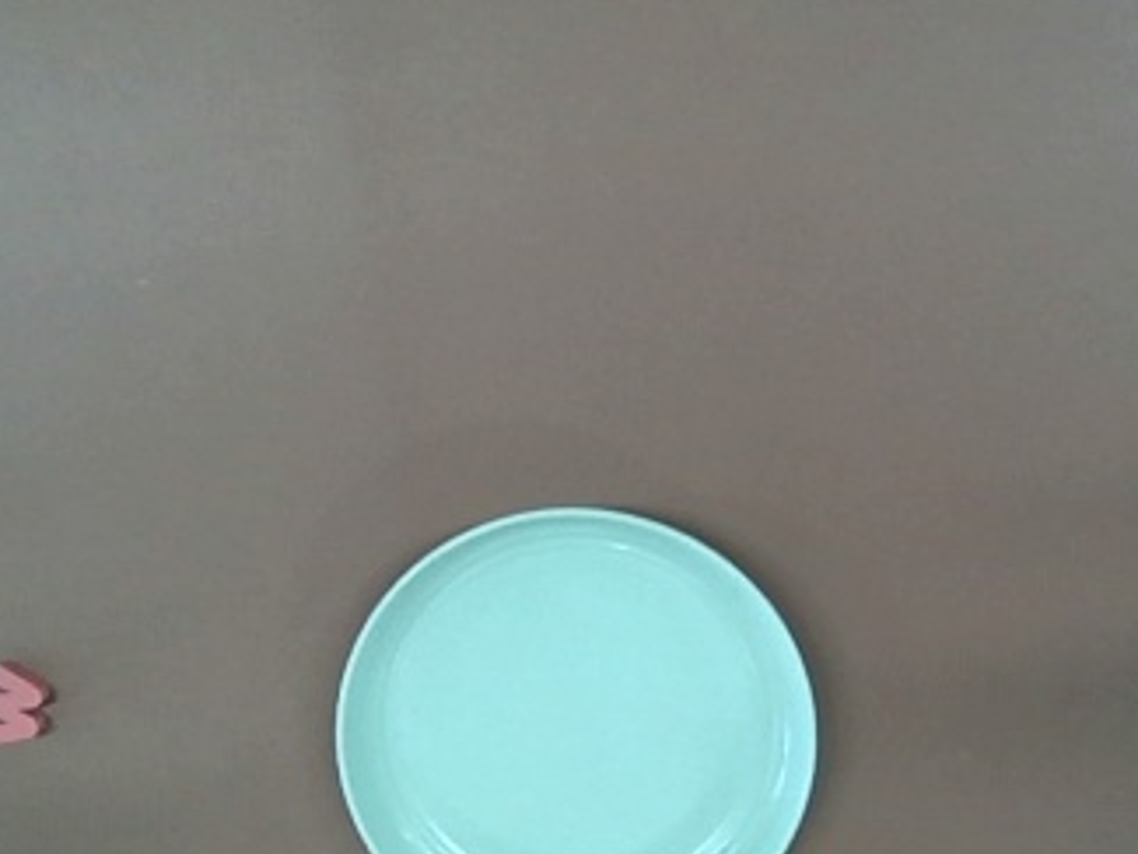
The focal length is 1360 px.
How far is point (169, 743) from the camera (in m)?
0.588
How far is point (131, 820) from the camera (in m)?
0.594
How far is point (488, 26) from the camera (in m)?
0.534
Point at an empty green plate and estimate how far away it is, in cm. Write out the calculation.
Pixel: (579, 736)
Opposite edges: (337, 738), (817, 738)
Span in pixels = 817 - 337 = 480 px
True span ≈ 19.9 cm
Depth = focal length * true span / span in pixels = 1360 * 19.9 / 480 = 56.4 cm
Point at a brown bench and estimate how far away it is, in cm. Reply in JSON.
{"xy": [1076, 96], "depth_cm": 53.3}
